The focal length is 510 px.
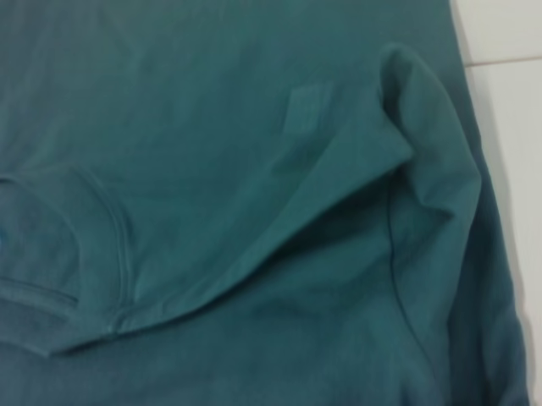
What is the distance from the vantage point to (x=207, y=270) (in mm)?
252

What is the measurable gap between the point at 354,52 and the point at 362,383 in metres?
0.194

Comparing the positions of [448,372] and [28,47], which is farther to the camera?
[28,47]

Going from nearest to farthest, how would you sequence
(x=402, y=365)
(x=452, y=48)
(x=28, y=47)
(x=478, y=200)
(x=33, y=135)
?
(x=402, y=365) < (x=478, y=200) < (x=452, y=48) < (x=33, y=135) < (x=28, y=47)

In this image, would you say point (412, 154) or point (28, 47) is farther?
point (28, 47)

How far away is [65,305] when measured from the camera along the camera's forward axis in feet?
0.860

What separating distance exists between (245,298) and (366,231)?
6.5 cm

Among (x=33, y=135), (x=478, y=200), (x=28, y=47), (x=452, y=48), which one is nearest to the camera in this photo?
(x=478, y=200)

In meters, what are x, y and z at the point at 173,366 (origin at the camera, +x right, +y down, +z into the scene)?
(-0.046, 0.072, 0.231)

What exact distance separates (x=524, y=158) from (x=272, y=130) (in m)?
0.130

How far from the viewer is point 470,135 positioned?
0.845 ft

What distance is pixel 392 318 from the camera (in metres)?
0.215

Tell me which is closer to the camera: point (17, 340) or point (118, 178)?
point (17, 340)

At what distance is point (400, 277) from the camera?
22.4 centimetres

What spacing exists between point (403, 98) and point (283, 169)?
7.1 centimetres

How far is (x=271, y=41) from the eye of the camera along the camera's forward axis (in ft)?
1.096

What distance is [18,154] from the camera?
0.335 metres

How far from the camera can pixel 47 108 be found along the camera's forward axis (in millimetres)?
354

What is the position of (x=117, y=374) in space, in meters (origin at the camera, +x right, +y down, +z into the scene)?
(-0.072, 0.077, 0.236)

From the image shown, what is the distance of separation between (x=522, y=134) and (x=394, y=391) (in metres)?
0.140

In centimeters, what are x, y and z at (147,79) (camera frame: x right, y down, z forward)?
(-8.5, -8.4, 34.4)

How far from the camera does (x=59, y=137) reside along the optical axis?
334mm

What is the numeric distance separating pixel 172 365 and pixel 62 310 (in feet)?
0.233
